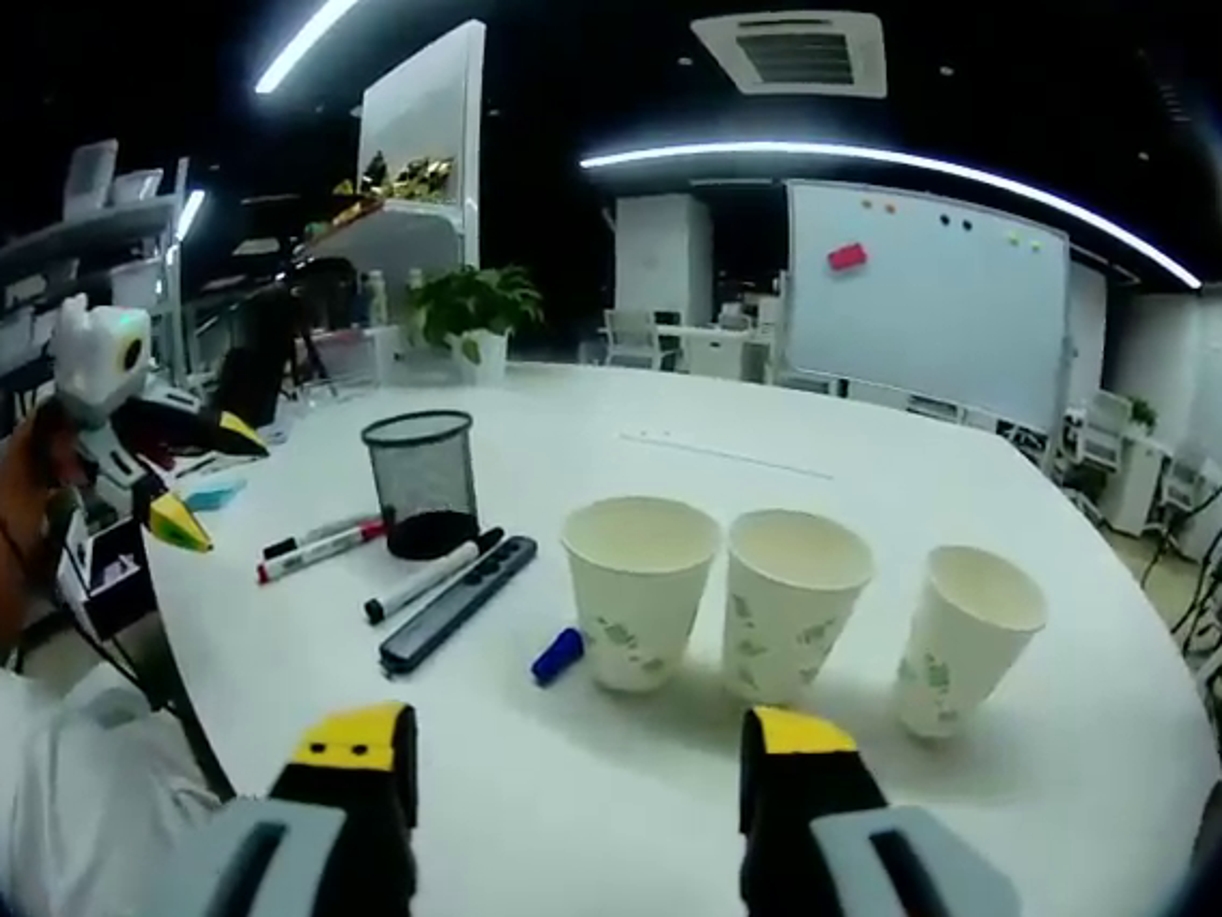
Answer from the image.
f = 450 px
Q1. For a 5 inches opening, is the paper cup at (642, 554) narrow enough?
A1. yes

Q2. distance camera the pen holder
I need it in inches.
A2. 12.0 inches

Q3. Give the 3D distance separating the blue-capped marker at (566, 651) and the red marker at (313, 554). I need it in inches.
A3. 9.2 inches

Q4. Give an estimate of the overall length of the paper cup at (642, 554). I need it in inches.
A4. 3.9 inches

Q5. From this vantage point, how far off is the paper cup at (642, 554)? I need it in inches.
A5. 9.4 inches

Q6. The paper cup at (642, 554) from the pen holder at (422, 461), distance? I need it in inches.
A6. 6.6 inches

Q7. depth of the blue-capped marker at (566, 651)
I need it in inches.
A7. 9.1 inches

